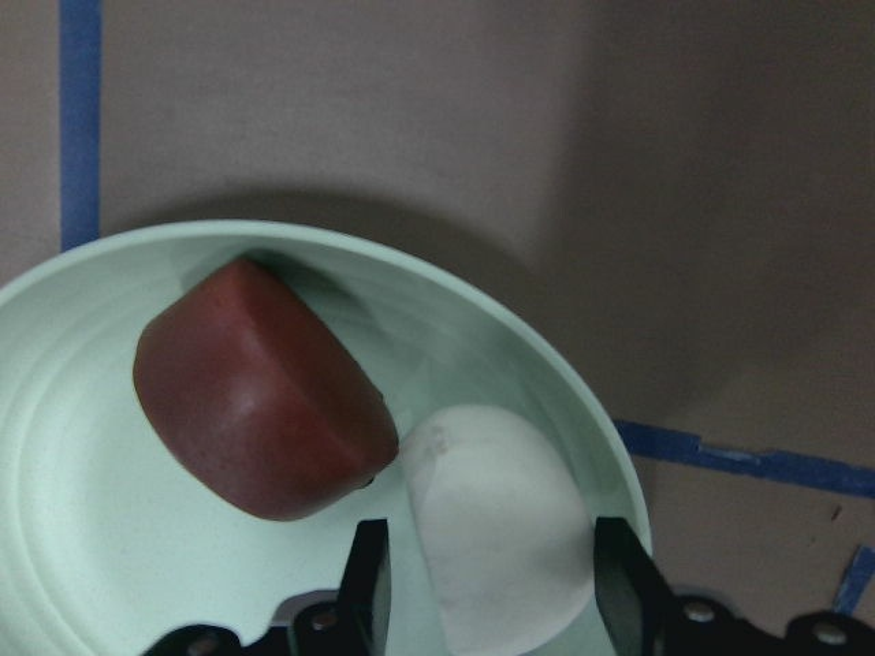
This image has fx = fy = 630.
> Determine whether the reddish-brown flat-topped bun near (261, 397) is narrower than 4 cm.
No
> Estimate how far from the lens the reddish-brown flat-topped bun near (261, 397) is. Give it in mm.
133 mm
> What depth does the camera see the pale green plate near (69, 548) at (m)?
0.19 m
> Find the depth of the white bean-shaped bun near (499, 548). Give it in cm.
15 cm
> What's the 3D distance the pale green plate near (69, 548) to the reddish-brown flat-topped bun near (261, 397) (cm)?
11 cm
